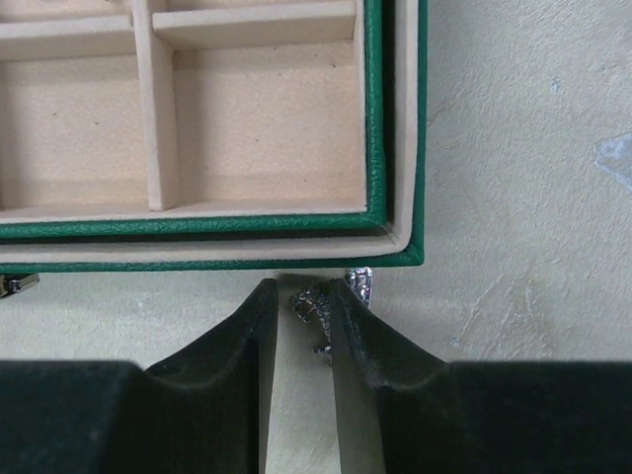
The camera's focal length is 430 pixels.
From where the picture was taken, pixel (545, 168) is about 0.143 meters away.
Comparing pixel (20, 103) and pixel (532, 170), the smaller distance from the camera belongs to pixel (20, 103).
In this photo, of pixel (51, 153) and pixel (162, 366), the one closer to the camera is pixel (162, 366).
